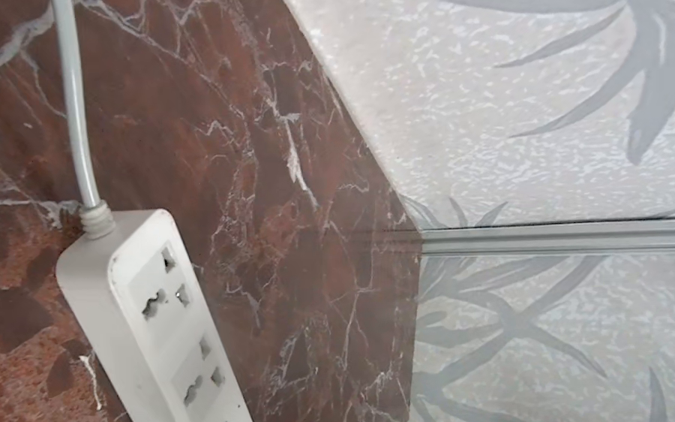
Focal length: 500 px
The direct distance between the power strip seen at (156,345) and the spot at pixel (586,137) works out to 57.8 cm.
The camera sees the power strip seen at (156,345) at a depth of 20.1 cm.
When the spot at pixel (649,339) and the spot at pixel (279,85) are compared by camera distance, the farther is the spot at pixel (649,339).
The spot at pixel (335,227) lies at roughly 49.3 cm from the camera.
The spot at pixel (649,339) and the spot at pixel (383,140) sit about 43.7 cm from each other.
The vector from the spot at pixel (279,85) to the spot at pixel (489,193) has a length of 46.4 cm.
